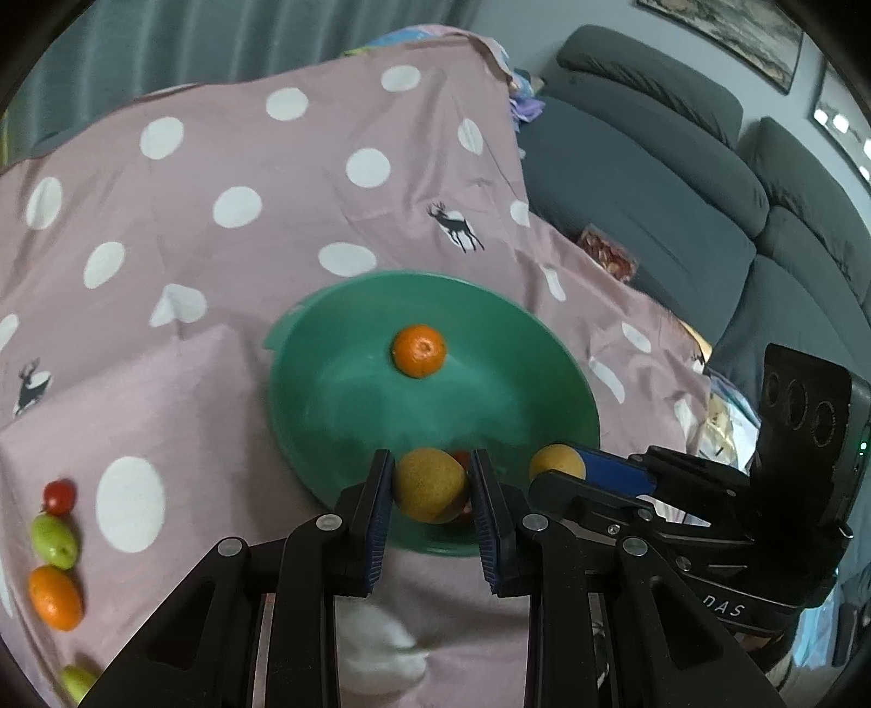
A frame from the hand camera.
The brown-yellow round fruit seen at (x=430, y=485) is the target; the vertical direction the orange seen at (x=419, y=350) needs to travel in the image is down.
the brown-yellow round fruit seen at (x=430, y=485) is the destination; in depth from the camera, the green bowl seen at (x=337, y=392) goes closer
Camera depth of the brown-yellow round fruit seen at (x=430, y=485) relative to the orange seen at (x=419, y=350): closer.
